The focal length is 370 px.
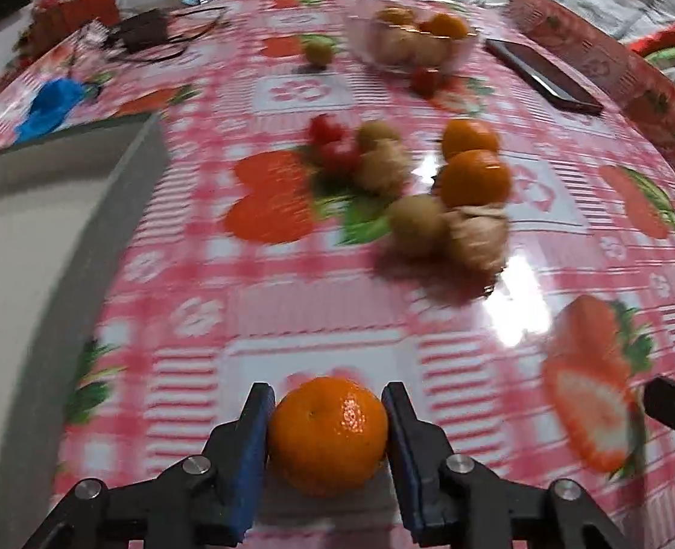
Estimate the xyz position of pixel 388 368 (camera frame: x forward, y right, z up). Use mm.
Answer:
(130, 18, -34)

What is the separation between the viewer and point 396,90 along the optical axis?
26.1 cm

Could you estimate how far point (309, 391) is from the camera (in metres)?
0.094

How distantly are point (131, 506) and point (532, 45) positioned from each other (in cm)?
59.8

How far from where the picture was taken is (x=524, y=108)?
0.861 feet

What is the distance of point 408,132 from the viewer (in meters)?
0.223

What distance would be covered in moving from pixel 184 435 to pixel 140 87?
0.319 meters

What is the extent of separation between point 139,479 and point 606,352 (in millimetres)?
197

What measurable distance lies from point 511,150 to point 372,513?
224mm

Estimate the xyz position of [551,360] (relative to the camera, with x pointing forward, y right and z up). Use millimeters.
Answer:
(131, 88, -34)

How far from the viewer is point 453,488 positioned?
0.067 metres

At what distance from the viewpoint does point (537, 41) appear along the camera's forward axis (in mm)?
410

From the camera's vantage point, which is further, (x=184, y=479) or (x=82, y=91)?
(x=82, y=91)

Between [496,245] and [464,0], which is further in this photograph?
[464,0]

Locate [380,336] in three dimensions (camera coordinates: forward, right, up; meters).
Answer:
(0.137, 0.016, -0.023)

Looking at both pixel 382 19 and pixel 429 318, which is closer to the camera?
pixel 429 318

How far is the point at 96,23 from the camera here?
1.398ft

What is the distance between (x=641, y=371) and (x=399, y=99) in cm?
23.4

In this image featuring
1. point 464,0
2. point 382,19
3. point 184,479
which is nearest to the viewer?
point 184,479

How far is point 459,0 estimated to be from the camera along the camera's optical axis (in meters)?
1.328

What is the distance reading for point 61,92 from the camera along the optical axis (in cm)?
25.6

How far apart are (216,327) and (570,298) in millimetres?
157

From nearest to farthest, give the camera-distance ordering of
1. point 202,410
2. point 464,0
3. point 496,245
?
point 202,410 < point 496,245 < point 464,0
